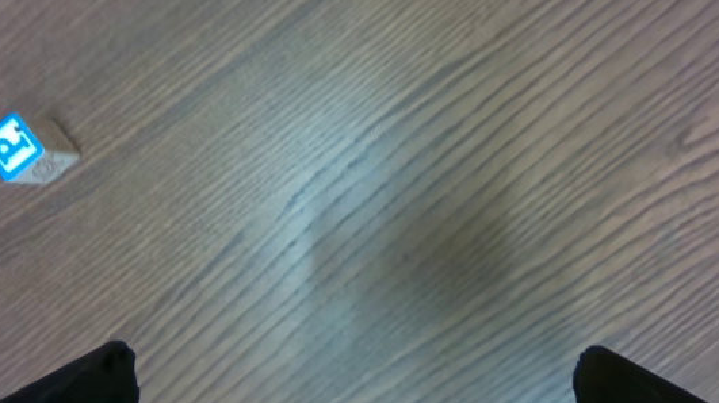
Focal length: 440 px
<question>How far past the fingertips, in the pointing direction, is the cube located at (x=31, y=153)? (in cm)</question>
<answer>roughly 16.5 centimetres</answer>
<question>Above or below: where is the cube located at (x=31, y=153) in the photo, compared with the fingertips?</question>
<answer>above</answer>
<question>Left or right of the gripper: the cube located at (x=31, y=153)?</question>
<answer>left</answer>
